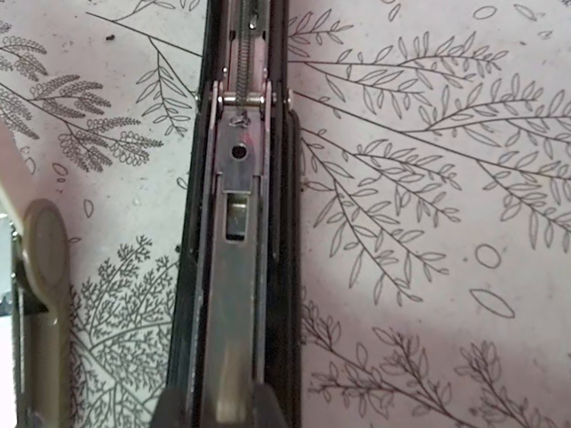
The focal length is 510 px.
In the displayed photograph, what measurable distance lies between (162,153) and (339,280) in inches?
2.49

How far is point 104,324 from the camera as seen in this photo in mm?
146

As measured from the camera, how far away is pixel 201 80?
134mm

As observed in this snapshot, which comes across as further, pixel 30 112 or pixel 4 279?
pixel 30 112

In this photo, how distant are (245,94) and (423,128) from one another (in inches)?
2.31

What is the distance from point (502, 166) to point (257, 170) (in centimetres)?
7.5

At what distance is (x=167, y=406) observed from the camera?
0.091 metres

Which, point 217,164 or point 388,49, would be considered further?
point 388,49

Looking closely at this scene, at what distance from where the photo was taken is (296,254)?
0.130 m

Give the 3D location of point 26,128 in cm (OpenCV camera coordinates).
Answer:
(-8.6, -2.6, 15.8)

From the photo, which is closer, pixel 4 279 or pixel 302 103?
pixel 4 279

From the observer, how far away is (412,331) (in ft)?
0.480

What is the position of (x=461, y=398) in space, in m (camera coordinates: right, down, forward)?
(0.042, 0.041, 0.143)

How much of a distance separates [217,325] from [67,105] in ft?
0.301

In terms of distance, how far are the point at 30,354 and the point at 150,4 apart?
0.111 metres

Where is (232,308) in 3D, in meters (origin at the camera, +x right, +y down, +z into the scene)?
(-0.013, 0.019, 0.117)

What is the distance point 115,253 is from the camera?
0.150 m

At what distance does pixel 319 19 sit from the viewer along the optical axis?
0.546ft

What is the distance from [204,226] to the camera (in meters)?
0.120

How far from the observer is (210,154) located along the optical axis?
0.410 ft

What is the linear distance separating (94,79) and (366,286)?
0.105 m
